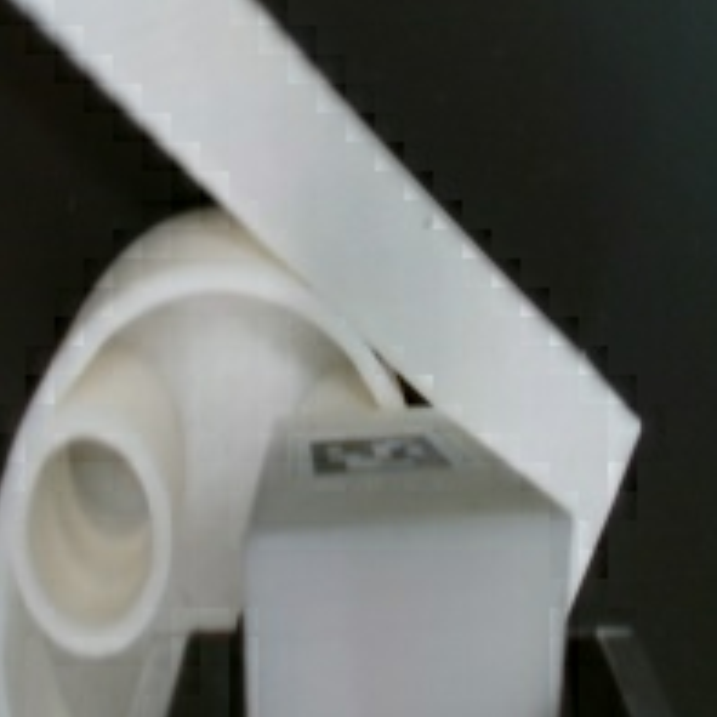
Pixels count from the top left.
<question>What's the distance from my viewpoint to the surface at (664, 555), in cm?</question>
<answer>Close to 18 centimeters.</answer>
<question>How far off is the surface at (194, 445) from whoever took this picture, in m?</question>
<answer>Roughly 0.14 meters from the viewpoint.</answer>
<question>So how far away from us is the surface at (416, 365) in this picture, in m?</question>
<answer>I'd estimate 0.12 meters.</answer>
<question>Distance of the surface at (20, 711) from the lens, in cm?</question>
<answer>The depth is 13 centimeters.</answer>
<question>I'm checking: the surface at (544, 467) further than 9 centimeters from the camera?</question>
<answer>yes</answer>
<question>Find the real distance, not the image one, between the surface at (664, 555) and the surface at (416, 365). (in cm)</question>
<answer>My estimate is 10 centimeters.</answer>
